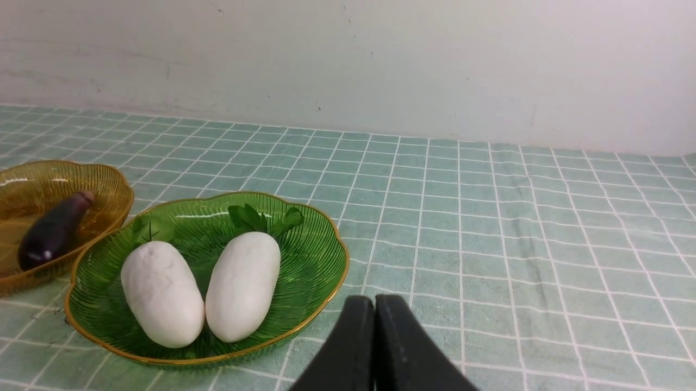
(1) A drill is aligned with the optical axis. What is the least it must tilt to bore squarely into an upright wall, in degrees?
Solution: 30
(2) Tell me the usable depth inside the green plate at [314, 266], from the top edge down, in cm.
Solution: 3.8
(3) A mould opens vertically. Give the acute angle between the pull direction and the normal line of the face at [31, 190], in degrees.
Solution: 48
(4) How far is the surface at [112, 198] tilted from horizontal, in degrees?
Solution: 35
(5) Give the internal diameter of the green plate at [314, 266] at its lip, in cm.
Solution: 24.0
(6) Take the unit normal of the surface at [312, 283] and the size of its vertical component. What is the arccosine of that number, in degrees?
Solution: 17
